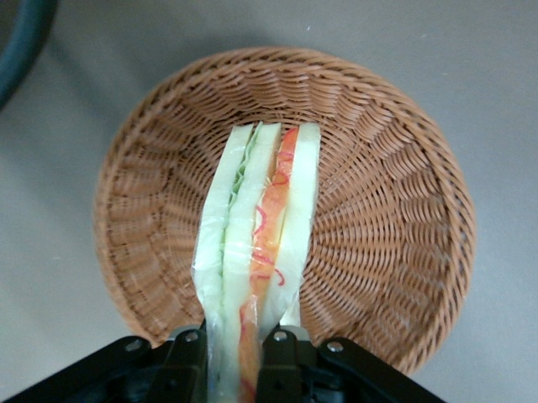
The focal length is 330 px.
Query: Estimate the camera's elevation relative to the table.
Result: Roughly 11.3 inches.
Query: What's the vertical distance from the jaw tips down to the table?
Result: Roughly 5.6 inches.
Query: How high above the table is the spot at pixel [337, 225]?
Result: Roughly 0.7 inches.
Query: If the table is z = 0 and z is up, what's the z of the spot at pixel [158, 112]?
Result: Roughly 2.1 inches.
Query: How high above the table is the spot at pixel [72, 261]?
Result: Roughly 0.0 inches.
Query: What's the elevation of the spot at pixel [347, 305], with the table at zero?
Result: Roughly 0.6 inches.
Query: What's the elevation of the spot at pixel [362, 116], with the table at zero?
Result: Roughly 1.3 inches.
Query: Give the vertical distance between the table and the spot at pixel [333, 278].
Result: Roughly 0.7 inches.
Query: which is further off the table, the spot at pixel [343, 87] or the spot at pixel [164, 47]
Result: The spot at pixel [343, 87].
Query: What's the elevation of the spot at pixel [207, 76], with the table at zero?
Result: Roughly 2.1 inches.
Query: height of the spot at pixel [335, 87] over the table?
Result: Roughly 1.8 inches.
